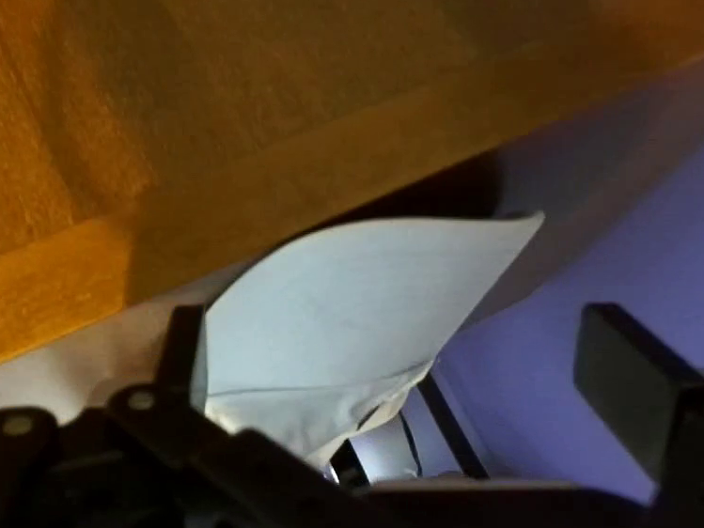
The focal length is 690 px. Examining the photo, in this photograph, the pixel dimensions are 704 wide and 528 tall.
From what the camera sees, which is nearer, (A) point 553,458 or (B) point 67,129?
(B) point 67,129

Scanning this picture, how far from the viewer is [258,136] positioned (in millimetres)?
209

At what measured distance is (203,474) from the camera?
89 millimetres

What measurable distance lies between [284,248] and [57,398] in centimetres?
10.0

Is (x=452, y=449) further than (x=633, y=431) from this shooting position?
Yes

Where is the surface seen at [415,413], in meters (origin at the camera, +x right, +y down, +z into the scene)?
(0.078, 0.190, 0.896)

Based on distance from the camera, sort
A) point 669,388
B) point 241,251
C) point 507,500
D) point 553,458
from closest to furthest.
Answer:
1. point 507,500
2. point 669,388
3. point 241,251
4. point 553,458

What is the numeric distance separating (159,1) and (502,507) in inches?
7.87

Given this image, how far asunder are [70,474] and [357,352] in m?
0.148

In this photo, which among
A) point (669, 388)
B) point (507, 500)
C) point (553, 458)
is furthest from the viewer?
point (553, 458)

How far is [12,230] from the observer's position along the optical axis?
19.4 centimetres

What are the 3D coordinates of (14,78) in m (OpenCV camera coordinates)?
(-0.111, -0.061, 0.214)

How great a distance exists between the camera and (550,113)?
215 millimetres

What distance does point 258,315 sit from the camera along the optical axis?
21.2 cm

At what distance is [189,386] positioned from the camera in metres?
0.123

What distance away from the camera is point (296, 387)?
25.4 centimetres

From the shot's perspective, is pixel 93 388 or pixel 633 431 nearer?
pixel 633 431

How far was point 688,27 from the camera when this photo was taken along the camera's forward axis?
23.1 cm

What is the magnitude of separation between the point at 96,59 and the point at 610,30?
0.542ft

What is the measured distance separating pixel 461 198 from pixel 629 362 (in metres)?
0.097

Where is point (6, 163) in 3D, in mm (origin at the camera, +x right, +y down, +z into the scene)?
(-107, -31, 202)

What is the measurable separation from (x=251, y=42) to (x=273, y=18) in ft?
0.040

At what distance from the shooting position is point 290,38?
0.735ft
